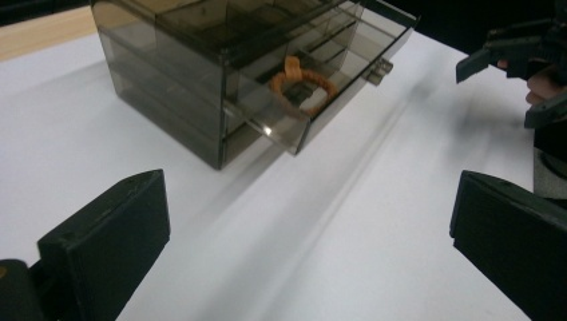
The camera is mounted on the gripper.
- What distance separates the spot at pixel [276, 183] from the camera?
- I'd say 0.256m.
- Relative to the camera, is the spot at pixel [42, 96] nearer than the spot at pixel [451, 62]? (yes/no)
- Yes.
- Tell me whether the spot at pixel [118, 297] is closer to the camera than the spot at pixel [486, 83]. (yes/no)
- Yes.
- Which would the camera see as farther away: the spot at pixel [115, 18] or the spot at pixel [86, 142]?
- That's the spot at pixel [86, 142].
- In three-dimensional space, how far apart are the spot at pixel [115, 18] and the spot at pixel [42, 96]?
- They're about 0.123m apart.
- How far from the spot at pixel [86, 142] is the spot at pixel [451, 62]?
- Approximately 0.520m.
